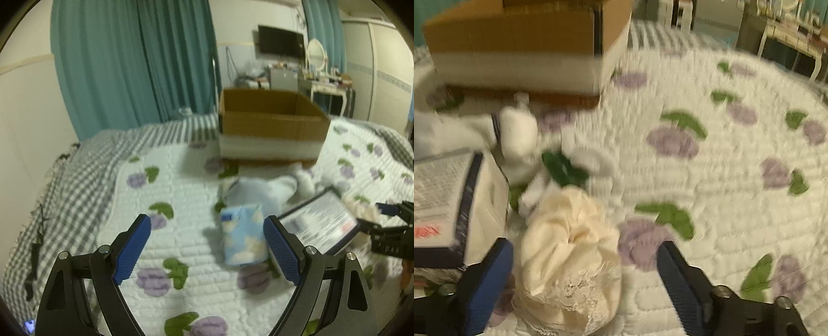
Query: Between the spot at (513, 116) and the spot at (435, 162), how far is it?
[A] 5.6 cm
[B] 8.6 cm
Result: [B] 8.6 cm
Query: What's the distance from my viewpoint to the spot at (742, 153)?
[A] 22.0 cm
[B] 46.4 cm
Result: [A] 22.0 cm
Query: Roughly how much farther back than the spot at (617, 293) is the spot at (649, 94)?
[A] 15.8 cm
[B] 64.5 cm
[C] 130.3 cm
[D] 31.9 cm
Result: [A] 15.8 cm
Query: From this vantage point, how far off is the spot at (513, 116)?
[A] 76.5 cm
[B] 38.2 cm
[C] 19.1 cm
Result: [C] 19.1 cm
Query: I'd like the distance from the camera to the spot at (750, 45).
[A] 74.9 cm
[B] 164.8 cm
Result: [B] 164.8 cm
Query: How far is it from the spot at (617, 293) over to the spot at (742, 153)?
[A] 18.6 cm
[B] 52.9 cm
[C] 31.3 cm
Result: [A] 18.6 cm
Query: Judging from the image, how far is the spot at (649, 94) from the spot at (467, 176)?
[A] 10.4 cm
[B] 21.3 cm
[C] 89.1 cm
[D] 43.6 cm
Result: [B] 21.3 cm
